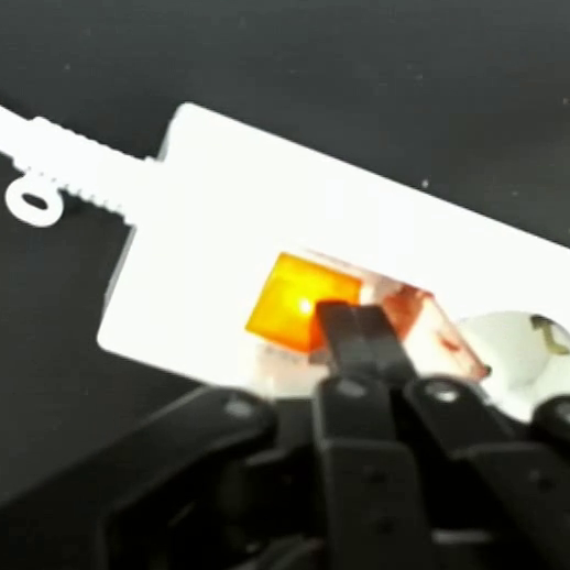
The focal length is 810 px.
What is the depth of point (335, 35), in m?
0.183
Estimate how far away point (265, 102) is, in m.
0.190
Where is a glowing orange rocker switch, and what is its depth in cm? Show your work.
Location: (291, 300)
Endpoints: (285, 349), (323, 267)
Size in pixels = sqrt((323 - 285)^2 + (349 - 267)^2) = 90 px
Physical size: about 1.9 cm
Depth = focal length * physical size / size in pixels = 810 * 1.9 / 90 = 17.1 cm
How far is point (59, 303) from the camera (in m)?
0.216
